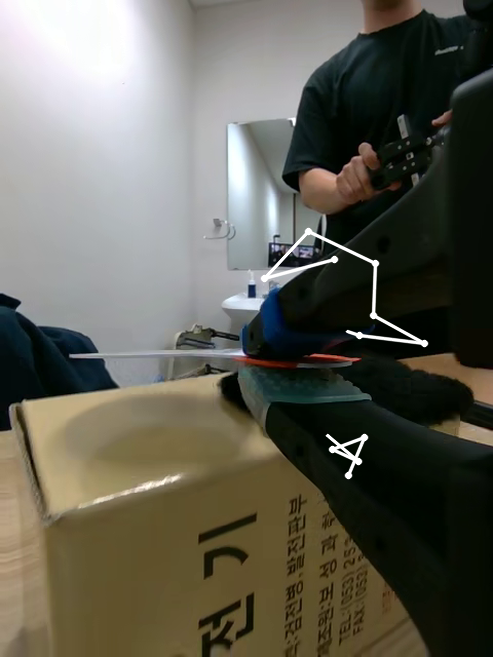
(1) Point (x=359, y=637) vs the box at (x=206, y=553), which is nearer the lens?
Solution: the box at (x=206, y=553)
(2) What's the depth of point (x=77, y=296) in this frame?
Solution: 142.8 cm
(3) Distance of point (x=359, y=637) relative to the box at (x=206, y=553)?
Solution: 10.3 cm
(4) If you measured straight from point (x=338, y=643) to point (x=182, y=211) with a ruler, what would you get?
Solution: 230.4 cm
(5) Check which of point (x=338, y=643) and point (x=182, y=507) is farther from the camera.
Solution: point (x=338, y=643)
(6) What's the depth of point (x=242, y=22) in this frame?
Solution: 229.6 cm
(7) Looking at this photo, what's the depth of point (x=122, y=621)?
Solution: 10.6 cm
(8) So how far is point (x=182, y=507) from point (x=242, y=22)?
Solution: 282.4 cm
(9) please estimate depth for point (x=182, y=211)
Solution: 229.9 cm
